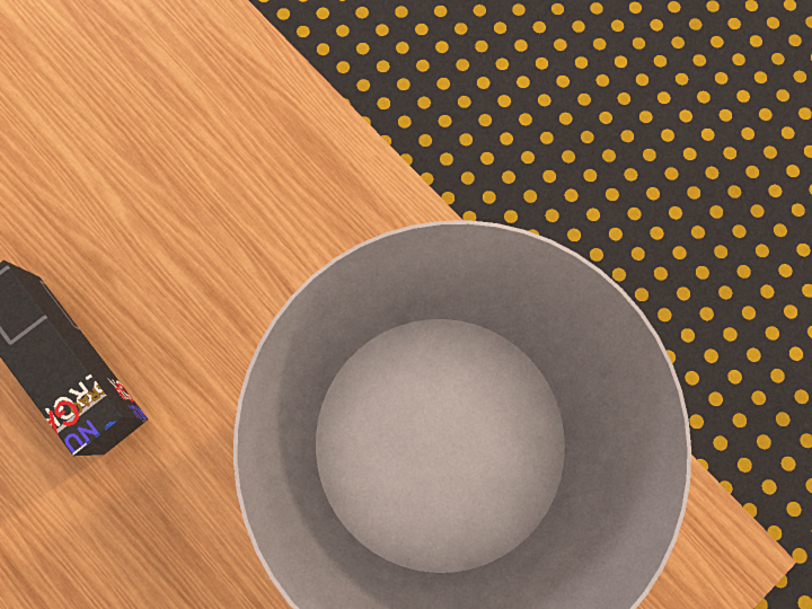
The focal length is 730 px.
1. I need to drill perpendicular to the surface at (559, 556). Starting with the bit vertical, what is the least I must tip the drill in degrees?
Approximately 84°.
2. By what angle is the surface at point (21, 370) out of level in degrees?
Approximately 0°.
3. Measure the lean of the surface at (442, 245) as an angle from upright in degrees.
Approximately 4°.
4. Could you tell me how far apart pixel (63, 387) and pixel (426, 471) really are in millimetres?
Approximately 182mm.
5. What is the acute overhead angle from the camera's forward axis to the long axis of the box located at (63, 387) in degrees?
Approximately 43°.
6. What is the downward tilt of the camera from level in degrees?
Approximately 79°.
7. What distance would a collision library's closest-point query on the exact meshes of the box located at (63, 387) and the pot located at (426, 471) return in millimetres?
Approximately 83mm.
